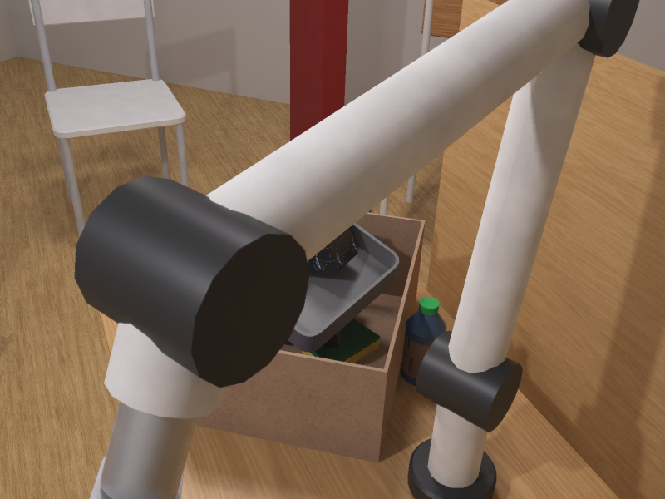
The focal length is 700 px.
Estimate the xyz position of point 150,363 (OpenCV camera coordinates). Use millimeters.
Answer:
(-96, 60, 371)

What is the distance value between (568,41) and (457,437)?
0.483 meters

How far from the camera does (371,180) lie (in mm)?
445

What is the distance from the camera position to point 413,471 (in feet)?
3.059

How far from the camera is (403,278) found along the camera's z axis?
1.291m

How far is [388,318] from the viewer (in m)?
1.259

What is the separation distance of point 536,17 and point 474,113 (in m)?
0.127

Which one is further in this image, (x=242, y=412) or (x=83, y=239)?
(x=242, y=412)

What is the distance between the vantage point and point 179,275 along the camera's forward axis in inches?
13.53

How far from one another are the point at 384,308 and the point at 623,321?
0.407 metres

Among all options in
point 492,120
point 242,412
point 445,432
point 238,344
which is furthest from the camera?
point 492,120

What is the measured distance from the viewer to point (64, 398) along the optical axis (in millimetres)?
1907

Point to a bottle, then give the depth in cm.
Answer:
[421,337], 106.5 cm

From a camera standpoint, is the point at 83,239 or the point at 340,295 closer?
the point at 83,239

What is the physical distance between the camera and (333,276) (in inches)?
45.09

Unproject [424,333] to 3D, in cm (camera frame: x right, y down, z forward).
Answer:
(13.9, 12.8, 106.4)

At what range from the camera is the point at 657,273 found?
39.56 inches

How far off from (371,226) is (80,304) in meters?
1.357
